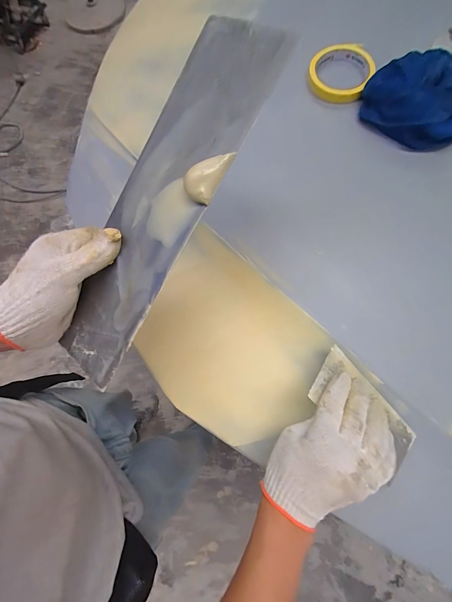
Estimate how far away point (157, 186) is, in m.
0.261
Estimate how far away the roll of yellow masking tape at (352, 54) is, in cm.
45.0
